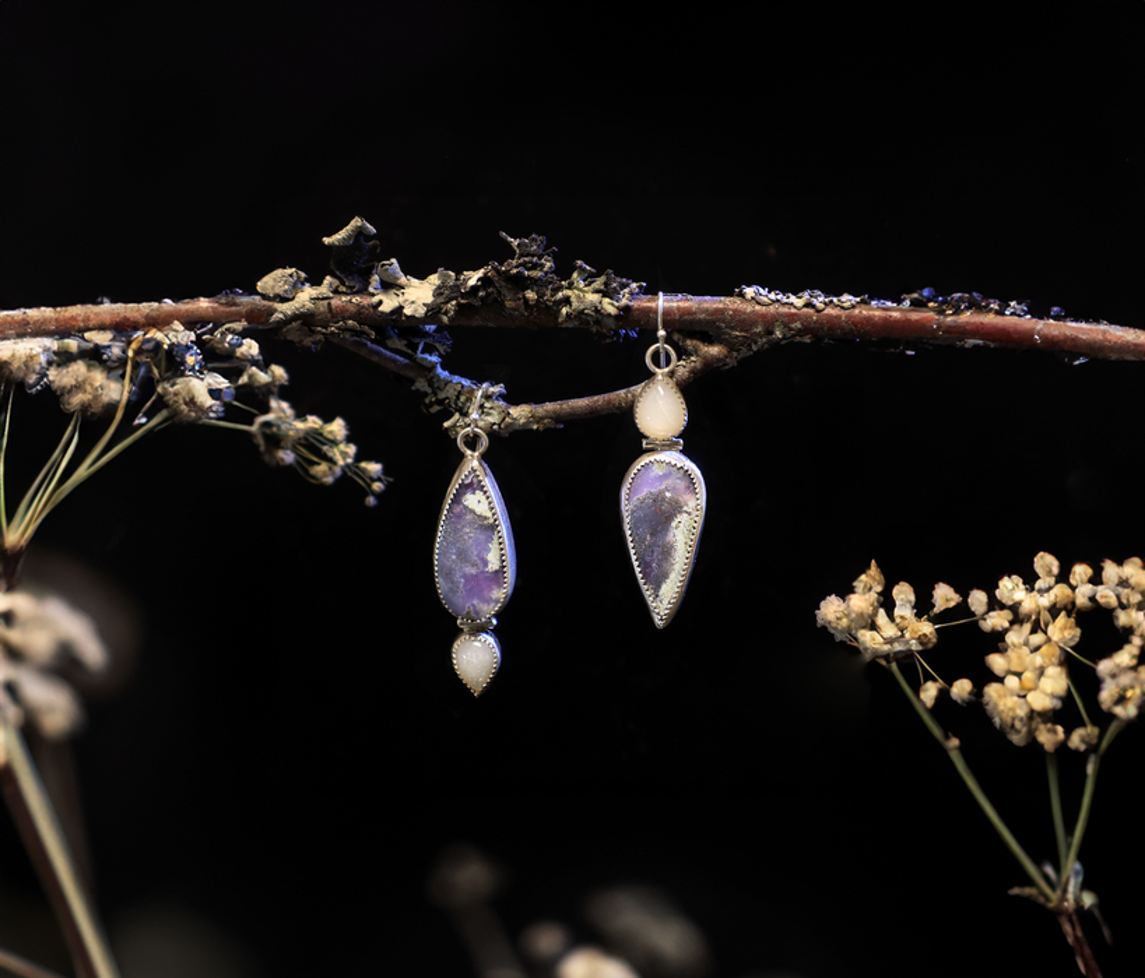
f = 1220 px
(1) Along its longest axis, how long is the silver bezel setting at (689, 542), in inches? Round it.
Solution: 1
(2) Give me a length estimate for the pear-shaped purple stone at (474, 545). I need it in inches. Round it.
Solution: 1
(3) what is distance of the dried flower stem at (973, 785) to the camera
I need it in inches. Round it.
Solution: 7
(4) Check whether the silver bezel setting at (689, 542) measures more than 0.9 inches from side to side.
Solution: no
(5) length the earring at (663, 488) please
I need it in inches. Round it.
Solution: 2
